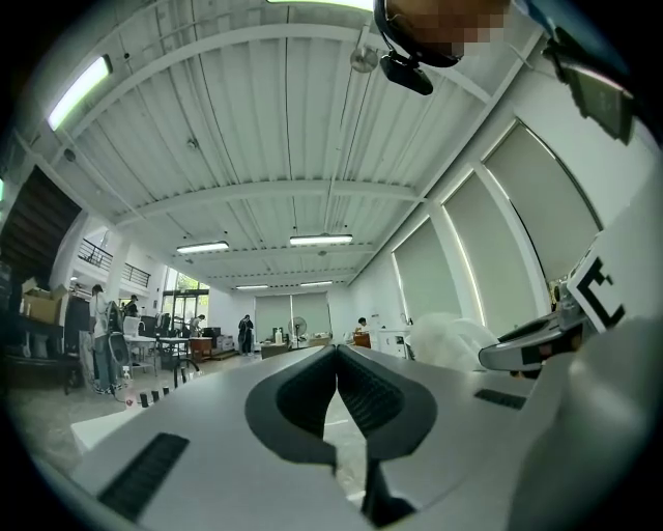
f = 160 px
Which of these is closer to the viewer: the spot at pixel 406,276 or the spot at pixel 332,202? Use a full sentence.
Between the spot at pixel 406,276 and the spot at pixel 332,202, the one closer to the camera is the spot at pixel 332,202.
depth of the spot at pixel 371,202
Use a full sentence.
In this image, the depth of the spot at pixel 371,202 is roughly 2.58 m.
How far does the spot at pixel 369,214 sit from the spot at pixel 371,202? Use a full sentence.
The 3D distance between the spot at pixel 371,202 and the spot at pixel 369,214 comes to 0.32 m.
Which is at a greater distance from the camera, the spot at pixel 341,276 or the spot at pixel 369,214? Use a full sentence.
Between the spot at pixel 341,276 and the spot at pixel 369,214, the greater distance from the camera belongs to the spot at pixel 341,276.
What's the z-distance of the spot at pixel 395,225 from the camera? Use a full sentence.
The spot at pixel 395,225 appears at a camera distance of 3.00 m.
